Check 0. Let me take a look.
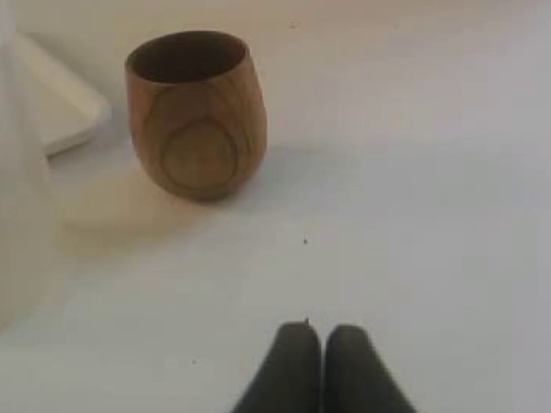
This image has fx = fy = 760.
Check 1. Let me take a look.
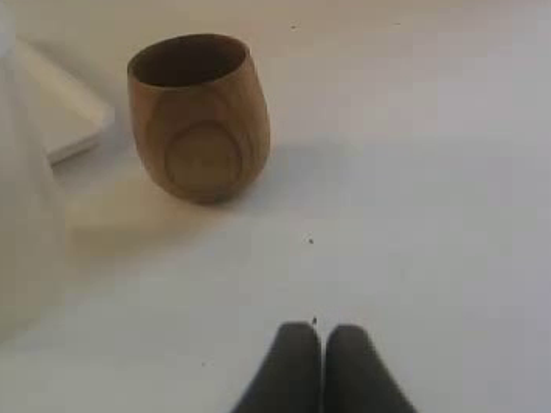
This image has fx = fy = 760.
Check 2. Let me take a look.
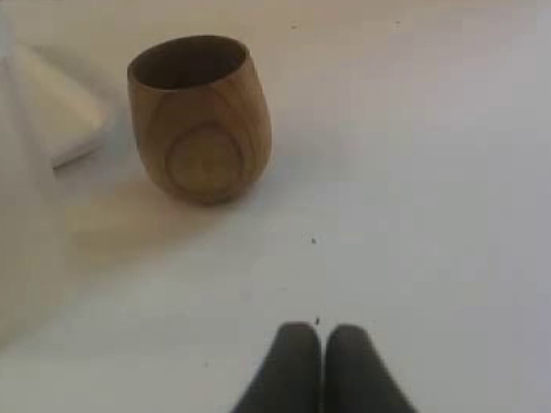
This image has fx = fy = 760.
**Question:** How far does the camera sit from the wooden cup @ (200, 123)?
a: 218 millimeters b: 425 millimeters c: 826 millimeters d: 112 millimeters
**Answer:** b

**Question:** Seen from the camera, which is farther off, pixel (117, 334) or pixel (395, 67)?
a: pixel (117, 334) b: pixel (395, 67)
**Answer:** b

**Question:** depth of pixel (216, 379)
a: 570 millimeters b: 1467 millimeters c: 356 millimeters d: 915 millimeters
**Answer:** c

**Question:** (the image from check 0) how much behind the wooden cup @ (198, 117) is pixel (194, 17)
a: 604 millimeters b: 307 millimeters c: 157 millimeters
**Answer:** b

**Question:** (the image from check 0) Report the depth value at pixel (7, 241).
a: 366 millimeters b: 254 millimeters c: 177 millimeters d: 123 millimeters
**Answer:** a

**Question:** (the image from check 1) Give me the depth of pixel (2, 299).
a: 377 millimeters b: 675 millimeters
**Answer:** a

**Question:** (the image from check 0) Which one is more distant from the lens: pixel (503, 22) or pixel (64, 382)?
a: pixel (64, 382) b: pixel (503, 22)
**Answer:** b

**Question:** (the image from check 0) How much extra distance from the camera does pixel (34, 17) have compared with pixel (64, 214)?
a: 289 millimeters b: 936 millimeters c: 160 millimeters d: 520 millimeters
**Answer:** a

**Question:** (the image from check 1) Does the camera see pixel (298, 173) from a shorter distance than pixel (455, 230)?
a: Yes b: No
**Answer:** b

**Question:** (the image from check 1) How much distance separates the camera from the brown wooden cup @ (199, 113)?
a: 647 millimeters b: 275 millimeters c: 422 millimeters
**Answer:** c

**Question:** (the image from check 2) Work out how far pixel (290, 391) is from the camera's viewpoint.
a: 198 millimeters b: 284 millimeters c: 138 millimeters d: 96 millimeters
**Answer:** d

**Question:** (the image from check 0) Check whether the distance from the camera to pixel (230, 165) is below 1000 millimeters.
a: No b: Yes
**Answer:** b

